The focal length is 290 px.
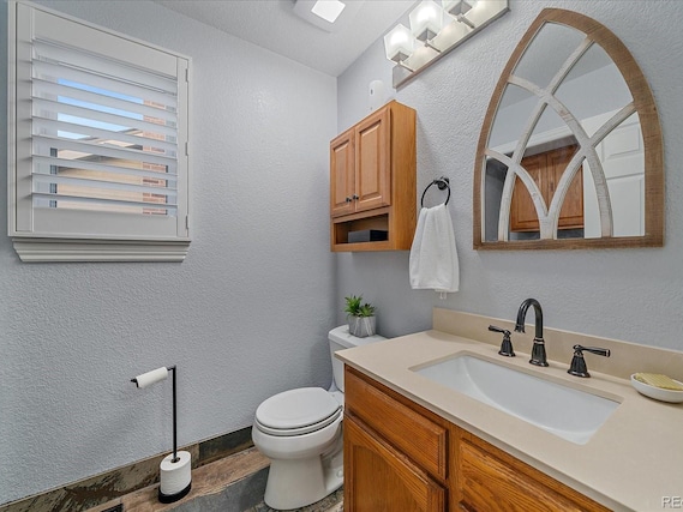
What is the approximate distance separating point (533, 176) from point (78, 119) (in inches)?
77.1

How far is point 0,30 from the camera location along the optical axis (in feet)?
4.11

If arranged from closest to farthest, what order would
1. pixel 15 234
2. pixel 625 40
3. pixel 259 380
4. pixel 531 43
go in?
pixel 625 40, pixel 531 43, pixel 15 234, pixel 259 380

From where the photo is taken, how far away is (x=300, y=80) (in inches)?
76.9

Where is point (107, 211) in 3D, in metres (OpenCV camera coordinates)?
(-1.10, -0.21, 1.41)

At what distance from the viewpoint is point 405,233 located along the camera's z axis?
141 centimetres

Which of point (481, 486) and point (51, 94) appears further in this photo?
point (51, 94)

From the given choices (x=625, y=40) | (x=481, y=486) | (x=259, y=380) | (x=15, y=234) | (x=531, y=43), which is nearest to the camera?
(x=481, y=486)

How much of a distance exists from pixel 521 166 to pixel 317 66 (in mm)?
1578

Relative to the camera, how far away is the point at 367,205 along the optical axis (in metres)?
1.50

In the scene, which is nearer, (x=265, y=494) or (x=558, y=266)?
(x=558, y=266)

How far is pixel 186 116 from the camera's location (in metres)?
1.59

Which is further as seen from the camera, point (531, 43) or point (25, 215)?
point (25, 215)

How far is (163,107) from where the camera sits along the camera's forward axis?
1549 millimetres

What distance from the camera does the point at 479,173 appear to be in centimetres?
115

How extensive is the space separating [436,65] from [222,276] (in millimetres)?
1582

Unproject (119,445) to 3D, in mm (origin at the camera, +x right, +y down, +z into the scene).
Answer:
(-1076, 926, 1461)

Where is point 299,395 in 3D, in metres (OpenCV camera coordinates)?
(-0.22, 0.75, 1.55)

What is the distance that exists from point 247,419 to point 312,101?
6.91ft

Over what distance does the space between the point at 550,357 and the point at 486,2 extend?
1.37 m

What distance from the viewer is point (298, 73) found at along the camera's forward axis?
6.38 ft

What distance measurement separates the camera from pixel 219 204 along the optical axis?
1.70m

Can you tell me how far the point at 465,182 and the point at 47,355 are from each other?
199 cm
